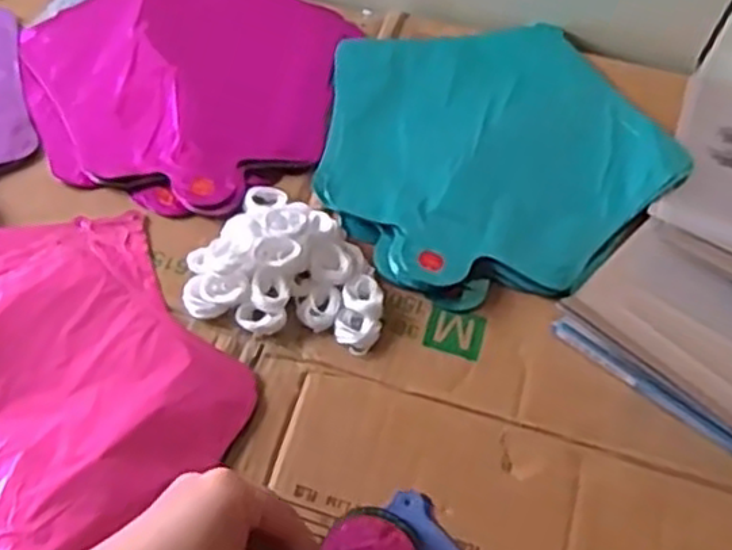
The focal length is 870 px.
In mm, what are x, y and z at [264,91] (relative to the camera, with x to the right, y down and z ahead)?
(-77, -134, 634)

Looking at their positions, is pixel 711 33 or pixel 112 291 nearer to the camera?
pixel 112 291

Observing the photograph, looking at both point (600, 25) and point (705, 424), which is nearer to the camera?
point (705, 424)

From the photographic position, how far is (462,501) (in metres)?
0.485

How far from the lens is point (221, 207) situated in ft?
1.871

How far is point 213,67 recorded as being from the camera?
0.647 metres

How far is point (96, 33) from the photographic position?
2.184 feet

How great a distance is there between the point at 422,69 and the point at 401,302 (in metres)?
0.210

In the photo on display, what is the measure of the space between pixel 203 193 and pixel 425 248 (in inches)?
5.85

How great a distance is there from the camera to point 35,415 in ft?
1.545

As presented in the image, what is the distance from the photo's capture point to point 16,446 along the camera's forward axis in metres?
0.458

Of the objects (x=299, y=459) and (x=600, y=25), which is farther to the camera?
(x=600, y=25)

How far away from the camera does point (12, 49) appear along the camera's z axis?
64.3 centimetres

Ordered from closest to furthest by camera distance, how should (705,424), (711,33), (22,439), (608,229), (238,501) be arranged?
(238,501)
(22,439)
(705,424)
(608,229)
(711,33)

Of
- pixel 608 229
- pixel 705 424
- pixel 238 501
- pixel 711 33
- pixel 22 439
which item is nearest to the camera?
pixel 238 501

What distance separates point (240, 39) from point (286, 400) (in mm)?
310

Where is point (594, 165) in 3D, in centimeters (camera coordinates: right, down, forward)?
(14.9, -7.3, 63.0)

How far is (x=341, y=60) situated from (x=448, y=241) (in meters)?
0.191

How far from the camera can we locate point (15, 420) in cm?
46.8

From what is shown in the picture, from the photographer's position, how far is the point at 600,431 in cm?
51.8

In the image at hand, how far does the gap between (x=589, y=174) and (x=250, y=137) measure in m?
0.229

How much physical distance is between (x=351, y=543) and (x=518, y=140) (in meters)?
0.332

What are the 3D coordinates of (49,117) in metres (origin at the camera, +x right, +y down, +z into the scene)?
(-0.232, -0.116, 0.607)
